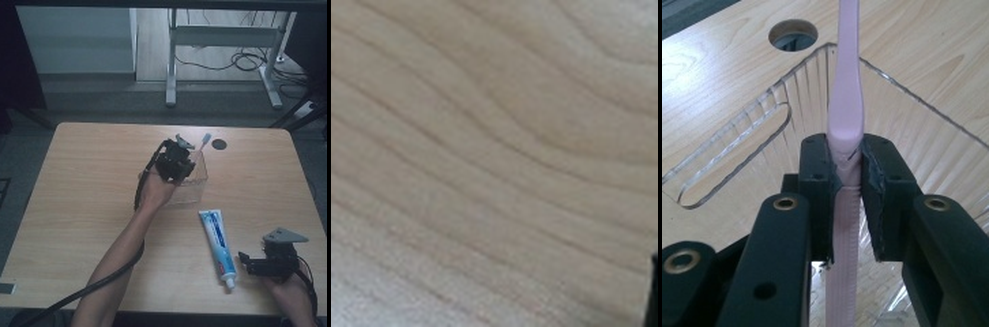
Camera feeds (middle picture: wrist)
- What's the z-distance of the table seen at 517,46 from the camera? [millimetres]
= 141
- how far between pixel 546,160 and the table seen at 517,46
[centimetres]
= 2.5
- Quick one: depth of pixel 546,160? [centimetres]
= 12.8
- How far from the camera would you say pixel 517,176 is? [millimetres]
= 125
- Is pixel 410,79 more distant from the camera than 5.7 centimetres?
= yes
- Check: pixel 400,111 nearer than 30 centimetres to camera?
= yes
